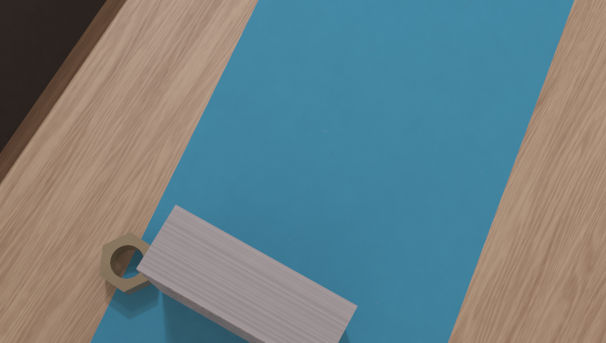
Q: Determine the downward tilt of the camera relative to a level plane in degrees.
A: 74°
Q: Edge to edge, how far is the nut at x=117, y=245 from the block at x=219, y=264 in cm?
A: 0.7 cm
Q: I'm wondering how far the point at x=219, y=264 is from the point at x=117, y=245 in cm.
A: 12.7 cm
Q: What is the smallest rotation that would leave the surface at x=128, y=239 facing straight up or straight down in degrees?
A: 0°
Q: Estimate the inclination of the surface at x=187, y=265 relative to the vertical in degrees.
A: 90°
